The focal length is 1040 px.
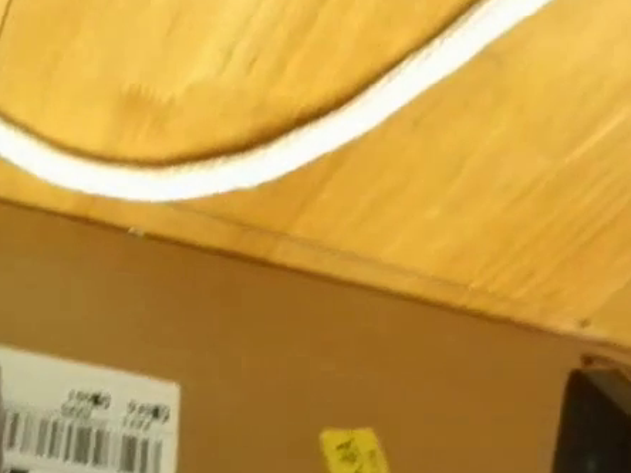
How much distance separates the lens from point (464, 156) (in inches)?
17.96

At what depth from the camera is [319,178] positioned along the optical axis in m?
0.461

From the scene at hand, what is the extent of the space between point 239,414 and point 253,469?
25 millimetres

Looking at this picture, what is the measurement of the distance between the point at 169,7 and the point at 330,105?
79 mm

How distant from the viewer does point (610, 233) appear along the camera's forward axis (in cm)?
49.4

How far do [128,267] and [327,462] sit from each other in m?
0.121

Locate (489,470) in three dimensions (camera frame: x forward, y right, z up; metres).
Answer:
(0.470, 0.072, -0.101)

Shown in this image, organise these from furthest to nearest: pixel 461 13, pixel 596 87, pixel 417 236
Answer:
1. pixel 417 236
2. pixel 596 87
3. pixel 461 13

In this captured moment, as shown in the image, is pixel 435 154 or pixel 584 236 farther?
pixel 584 236

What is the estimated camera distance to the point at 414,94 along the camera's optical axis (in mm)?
418

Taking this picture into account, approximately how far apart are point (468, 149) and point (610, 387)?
29.9 centimetres

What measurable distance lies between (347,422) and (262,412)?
0.127ft

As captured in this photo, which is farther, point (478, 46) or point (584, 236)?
point (584, 236)

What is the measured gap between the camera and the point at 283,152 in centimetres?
43.5

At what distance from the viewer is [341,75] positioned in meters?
0.420

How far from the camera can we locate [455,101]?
1.420 feet

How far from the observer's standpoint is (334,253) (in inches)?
19.61

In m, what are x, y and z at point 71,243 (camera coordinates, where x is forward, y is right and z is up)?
(0.462, -0.109, -0.003)

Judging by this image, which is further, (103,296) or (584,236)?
(584,236)

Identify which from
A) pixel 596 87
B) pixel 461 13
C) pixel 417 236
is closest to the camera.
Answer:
pixel 461 13

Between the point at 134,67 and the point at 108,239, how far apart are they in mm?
95

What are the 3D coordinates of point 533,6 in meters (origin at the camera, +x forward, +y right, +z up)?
(0.387, 0.073, 0.079)

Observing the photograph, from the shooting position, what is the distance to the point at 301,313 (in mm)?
488
